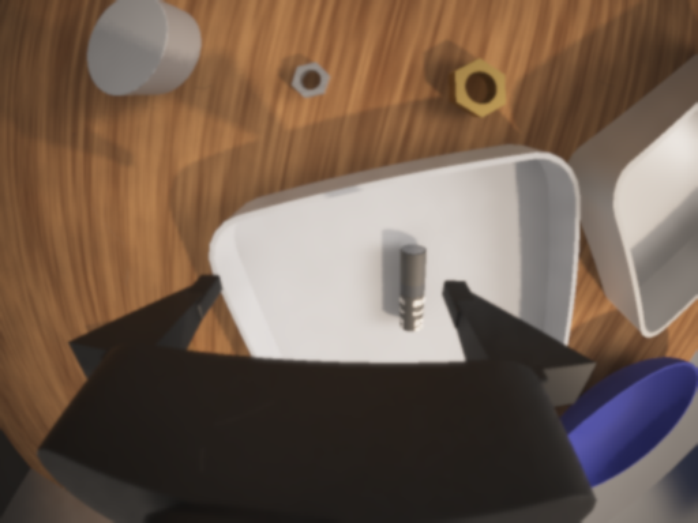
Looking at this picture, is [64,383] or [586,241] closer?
[586,241]

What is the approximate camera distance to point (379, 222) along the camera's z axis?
0.180 meters

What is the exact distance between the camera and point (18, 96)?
0.473 feet

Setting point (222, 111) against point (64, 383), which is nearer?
point (222, 111)

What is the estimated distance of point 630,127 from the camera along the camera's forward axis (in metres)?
0.131

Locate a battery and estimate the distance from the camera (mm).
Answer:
(412,286), 179 mm

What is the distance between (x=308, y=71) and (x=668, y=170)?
0.242 metres

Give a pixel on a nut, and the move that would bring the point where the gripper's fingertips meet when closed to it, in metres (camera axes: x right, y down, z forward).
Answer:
[301, 75], offset (-0.015, -0.099, 0.020)

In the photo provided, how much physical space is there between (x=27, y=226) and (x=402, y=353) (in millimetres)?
319

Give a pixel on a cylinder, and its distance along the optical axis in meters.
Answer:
(142, 48), 0.112 meters

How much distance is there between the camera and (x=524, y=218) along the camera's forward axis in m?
0.175

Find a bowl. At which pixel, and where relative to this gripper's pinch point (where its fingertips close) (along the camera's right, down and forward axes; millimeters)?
[629, 414], offset (316, 160, 128)

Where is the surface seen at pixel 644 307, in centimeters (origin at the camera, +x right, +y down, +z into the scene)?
(21.3, 3.3, 17.6)

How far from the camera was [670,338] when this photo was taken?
21.6 centimetres

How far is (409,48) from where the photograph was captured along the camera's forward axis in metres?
0.143

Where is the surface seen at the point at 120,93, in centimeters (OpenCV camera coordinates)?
(-10.9, -8.0, 12.1)

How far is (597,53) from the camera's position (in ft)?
0.430

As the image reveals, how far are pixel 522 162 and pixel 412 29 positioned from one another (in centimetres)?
9.1

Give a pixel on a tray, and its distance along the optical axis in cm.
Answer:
[356, 240], 18.4 cm

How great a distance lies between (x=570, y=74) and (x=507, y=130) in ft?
0.180

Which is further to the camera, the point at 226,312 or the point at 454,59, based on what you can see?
the point at 226,312

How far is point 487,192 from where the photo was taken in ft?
0.556
